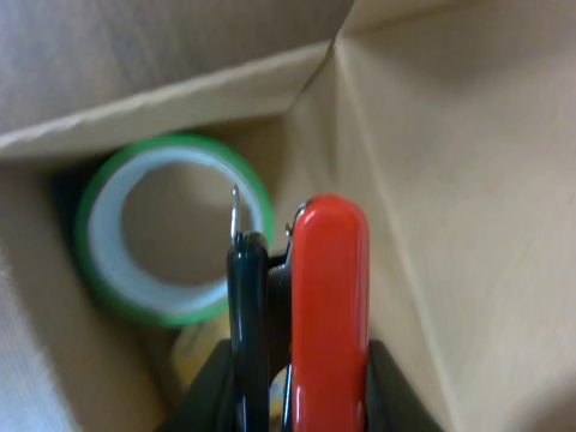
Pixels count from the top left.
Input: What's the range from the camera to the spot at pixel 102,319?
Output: It's about 18.8 cm away.
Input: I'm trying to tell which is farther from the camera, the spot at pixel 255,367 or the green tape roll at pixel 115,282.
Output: That would be the green tape roll at pixel 115,282.
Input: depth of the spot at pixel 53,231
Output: It's about 16.7 cm away.
